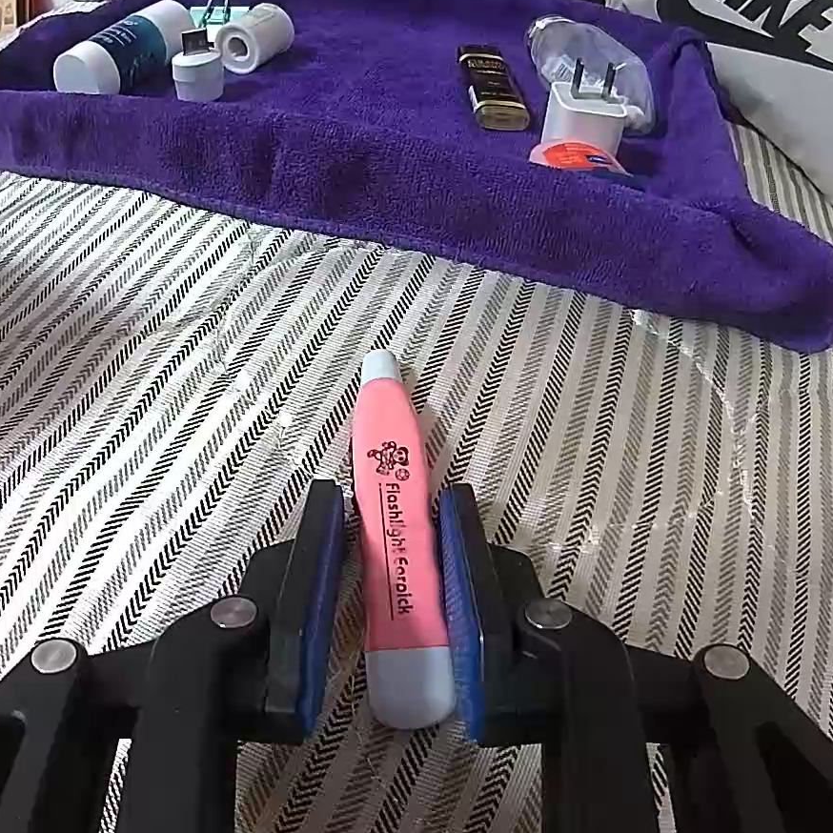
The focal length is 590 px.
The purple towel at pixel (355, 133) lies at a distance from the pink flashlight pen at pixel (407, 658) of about 135 mm.
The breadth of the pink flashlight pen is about 15 mm.
